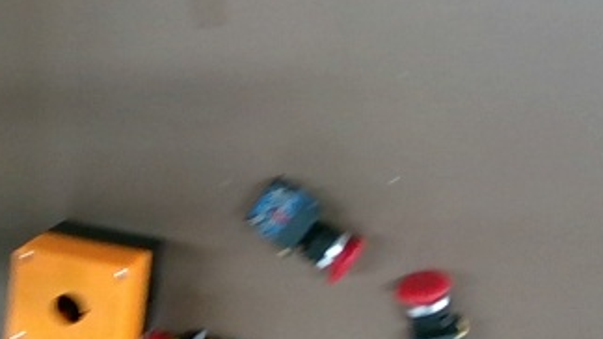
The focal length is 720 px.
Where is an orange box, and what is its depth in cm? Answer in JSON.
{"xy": [79, 298], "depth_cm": 47.8}
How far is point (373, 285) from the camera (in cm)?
52.3
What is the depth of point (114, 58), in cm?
50.7
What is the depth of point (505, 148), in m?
0.50
